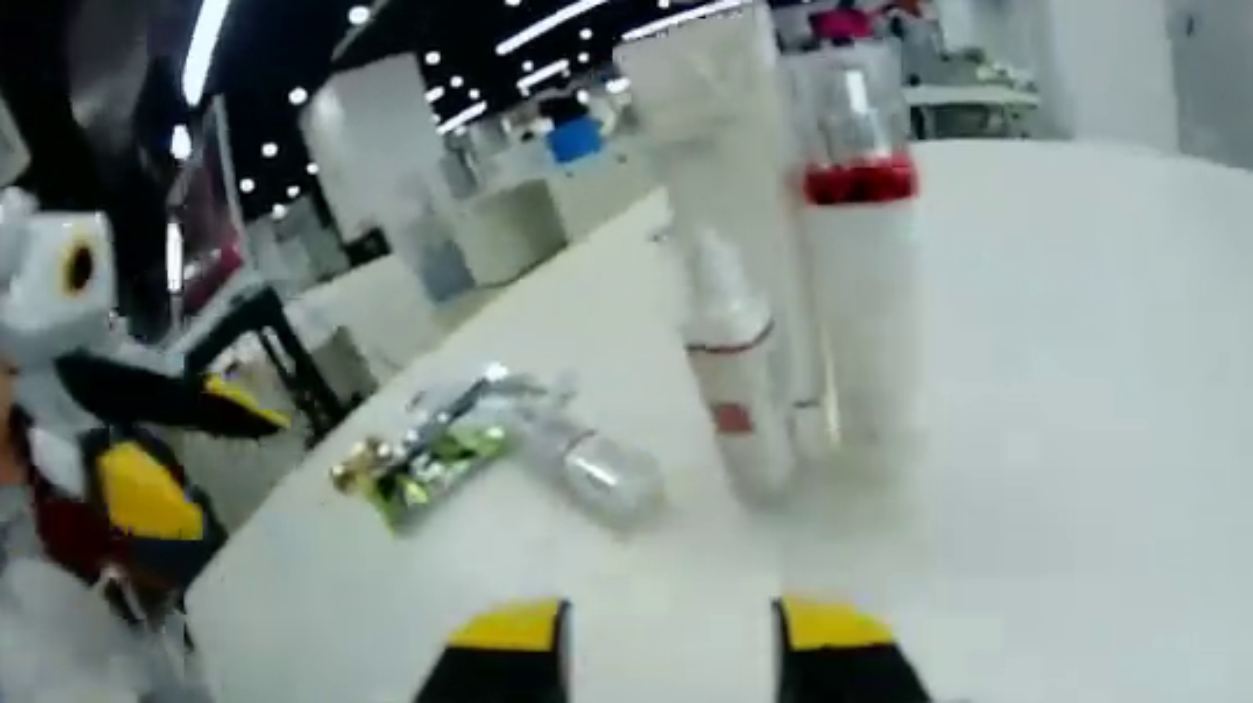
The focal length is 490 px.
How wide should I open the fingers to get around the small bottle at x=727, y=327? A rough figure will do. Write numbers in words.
Three centimetres.
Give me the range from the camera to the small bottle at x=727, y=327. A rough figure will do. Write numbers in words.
Fifteen centimetres.
